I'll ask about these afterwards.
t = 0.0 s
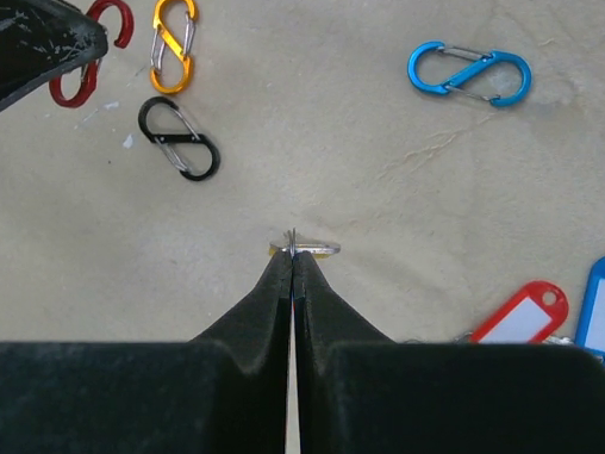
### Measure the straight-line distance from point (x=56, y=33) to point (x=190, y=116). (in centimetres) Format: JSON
{"answer_cm": 8.4}

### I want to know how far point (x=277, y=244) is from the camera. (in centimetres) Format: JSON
{"answer_cm": 23.1}

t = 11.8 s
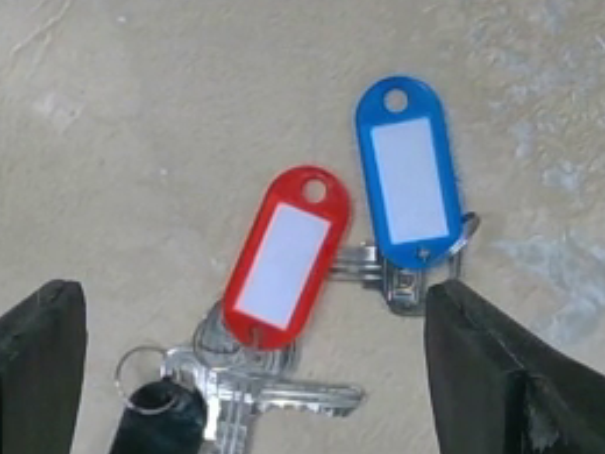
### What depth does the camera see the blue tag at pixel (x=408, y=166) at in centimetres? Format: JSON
{"answer_cm": 23.0}

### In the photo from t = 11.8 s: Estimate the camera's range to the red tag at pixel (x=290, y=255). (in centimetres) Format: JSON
{"answer_cm": 23.4}

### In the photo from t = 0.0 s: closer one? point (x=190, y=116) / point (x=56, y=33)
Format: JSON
{"answer": "point (x=56, y=33)"}

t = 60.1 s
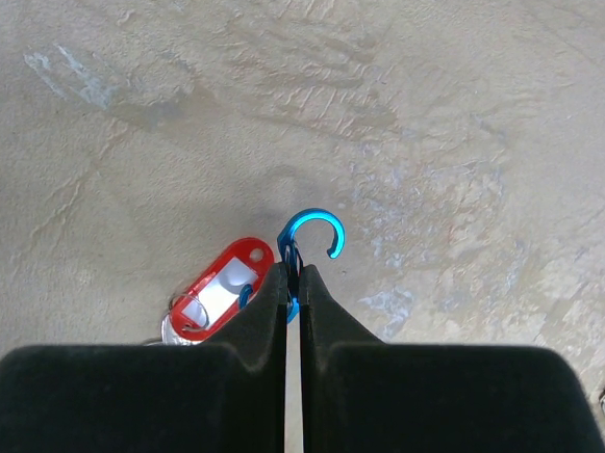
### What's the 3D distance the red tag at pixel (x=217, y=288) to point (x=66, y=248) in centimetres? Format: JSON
{"answer_cm": 5.5}

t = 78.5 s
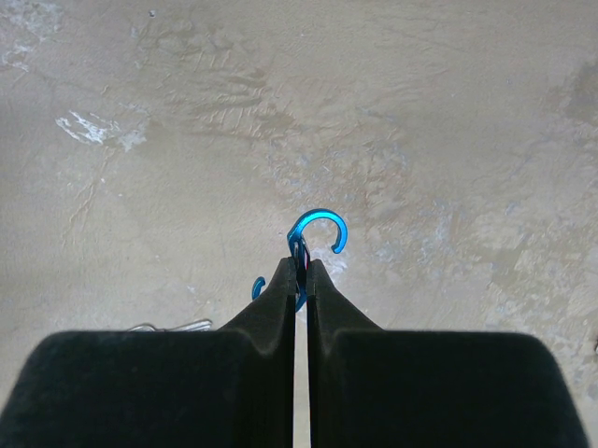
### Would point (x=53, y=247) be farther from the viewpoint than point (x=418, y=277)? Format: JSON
{"answer": false}

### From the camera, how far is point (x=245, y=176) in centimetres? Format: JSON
{"answer_cm": 21.9}

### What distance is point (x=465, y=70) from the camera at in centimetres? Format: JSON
{"answer_cm": 23.1}

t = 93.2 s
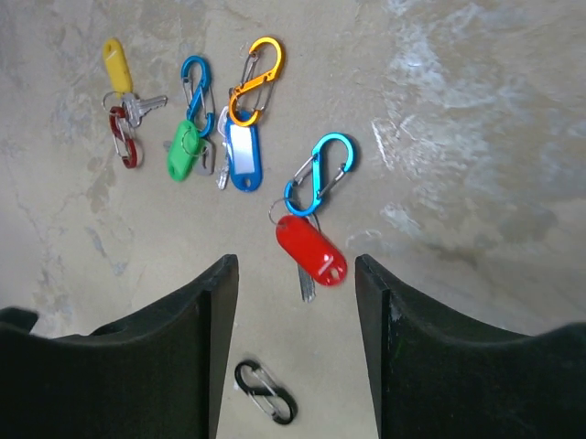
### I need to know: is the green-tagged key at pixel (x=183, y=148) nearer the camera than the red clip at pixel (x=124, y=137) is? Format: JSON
{"answer": true}

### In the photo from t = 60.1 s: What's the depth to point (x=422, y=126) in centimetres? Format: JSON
{"answer_cm": 17.5}

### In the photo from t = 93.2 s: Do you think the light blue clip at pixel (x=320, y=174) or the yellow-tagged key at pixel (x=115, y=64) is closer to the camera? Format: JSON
{"answer": "light blue clip"}

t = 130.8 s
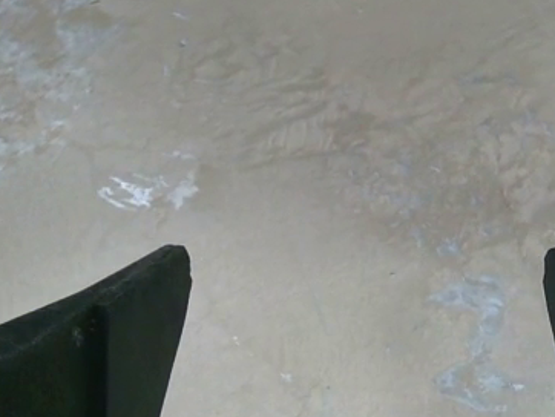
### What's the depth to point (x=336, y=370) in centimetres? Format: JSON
{"answer_cm": 26.3}

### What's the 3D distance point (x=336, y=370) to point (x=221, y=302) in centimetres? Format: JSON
{"answer_cm": 5.9}

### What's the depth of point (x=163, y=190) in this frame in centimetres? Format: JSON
{"answer_cm": 28.1}

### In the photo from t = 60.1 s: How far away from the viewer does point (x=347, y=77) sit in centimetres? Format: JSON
{"answer_cm": 15.5}

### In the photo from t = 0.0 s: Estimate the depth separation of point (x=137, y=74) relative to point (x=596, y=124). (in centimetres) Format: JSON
{"answer_cm": 4.5}

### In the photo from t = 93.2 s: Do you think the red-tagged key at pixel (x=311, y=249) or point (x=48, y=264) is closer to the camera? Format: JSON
{"answer": "red-tagged key at pixel (x=311, y=249)"}

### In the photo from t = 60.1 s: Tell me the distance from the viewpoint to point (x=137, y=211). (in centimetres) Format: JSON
{"answer_cm": 14.1}

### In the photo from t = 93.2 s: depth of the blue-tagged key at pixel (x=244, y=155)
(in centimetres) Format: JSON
{"answer_cm": 21.7}

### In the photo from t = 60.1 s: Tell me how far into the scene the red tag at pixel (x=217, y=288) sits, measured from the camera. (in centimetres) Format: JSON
{"answer_cm": 15.9}

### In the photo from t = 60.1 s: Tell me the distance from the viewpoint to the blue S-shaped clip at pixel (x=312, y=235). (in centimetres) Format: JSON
{"answer_cm": 17.1}

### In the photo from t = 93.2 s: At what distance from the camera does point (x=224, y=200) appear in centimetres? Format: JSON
{"answer_cm": 23.7}

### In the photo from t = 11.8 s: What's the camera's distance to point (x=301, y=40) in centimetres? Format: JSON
{"answer_cm": 23.2}

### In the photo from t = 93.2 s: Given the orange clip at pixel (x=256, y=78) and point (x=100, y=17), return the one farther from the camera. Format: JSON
{"answer": "point (x=100, y=17)"}

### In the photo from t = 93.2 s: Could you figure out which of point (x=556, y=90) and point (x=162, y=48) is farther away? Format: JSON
{"answer": "point (x=162, y=48)"}

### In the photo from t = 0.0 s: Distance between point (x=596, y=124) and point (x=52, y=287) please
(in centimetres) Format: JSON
{"answer_cm": 28.5}

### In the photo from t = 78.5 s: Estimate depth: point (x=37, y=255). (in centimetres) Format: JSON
{"answer_cm": 20.6}

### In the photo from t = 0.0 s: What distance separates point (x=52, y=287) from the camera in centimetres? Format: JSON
{"answer_cm": 26.2}

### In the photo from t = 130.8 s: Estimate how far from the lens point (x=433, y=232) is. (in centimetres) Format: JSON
{"answer_cm": 25.5}

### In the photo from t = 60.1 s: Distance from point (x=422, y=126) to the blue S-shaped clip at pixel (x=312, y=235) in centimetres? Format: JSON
{"answer_cm": 6.6}

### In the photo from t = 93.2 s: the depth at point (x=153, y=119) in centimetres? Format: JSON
{"answer_cm": 26.6}

